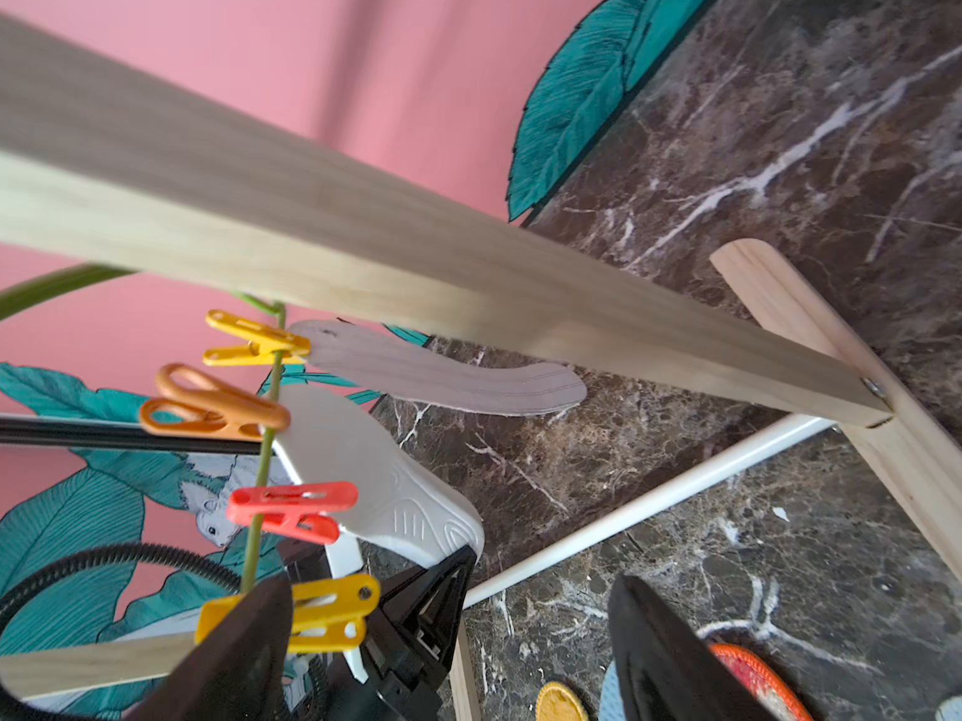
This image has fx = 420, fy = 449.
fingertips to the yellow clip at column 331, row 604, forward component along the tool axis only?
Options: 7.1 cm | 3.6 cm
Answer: 3.6 cm
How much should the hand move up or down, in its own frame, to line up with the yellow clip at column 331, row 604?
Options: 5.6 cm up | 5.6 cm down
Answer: 5.6 cm down
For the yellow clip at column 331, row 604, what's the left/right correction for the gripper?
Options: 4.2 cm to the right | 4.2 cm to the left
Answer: 4.2 cm to the left
